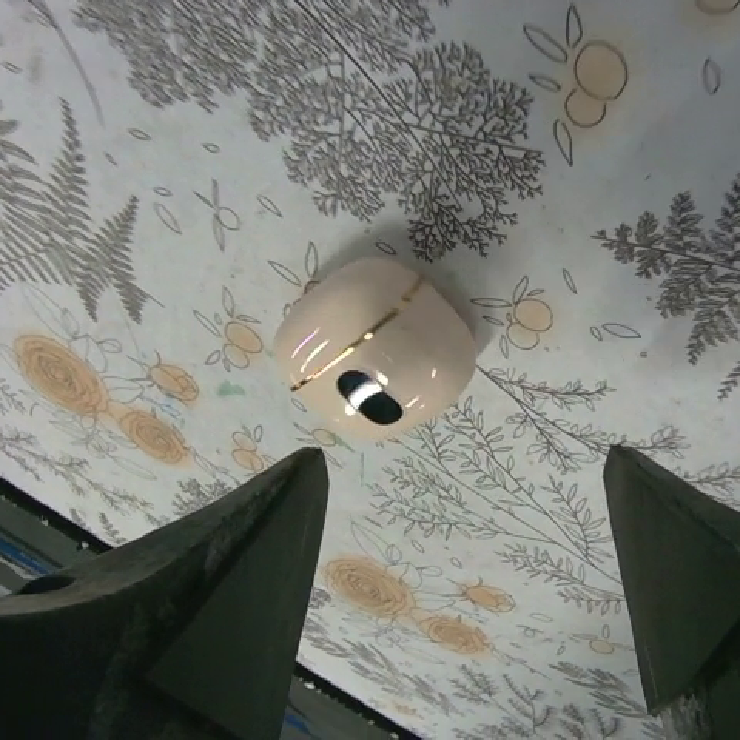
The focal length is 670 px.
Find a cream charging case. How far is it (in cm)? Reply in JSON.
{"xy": [373, 347], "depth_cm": 15.8}
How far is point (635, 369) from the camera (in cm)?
16.9
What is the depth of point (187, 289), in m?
0.201
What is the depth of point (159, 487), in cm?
28.3
